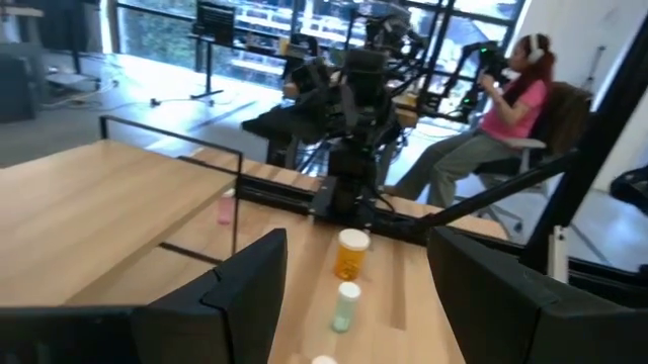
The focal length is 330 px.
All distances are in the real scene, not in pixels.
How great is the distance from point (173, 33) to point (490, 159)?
4.227 metres

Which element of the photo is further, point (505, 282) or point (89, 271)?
point (89, 271)

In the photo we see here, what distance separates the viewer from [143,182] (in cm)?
36.0

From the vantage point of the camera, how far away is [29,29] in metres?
2.812

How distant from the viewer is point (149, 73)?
437.3 cm

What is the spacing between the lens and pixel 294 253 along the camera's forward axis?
534mm

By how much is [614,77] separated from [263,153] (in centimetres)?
266.1

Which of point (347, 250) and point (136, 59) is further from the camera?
point (136, 59)

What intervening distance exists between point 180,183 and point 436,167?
6.680ft

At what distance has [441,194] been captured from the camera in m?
2.195

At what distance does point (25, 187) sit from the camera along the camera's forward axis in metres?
0.308

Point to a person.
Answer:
(506, 101)

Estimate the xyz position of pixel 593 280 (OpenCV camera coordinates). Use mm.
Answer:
(477, 171, 580)

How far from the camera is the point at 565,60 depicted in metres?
3.458

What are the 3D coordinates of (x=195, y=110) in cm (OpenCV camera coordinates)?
(-146.4, -83.0, 364.5)

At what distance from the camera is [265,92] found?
174.56 inches

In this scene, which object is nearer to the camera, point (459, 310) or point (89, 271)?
point (459, 310)

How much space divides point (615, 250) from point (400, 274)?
9.767ft
